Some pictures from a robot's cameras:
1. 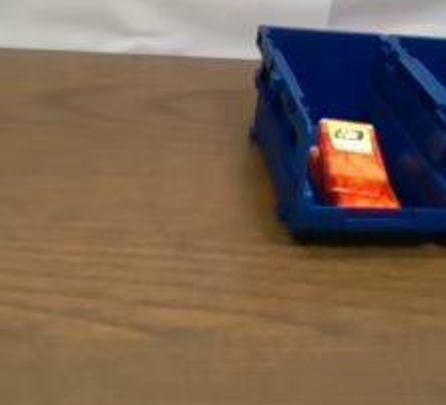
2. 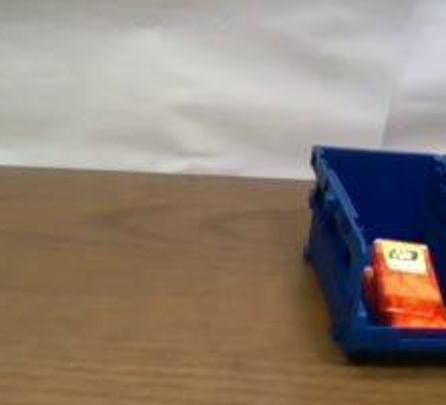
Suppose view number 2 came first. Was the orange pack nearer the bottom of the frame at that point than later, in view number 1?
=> yes
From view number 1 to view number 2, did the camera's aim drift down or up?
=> up
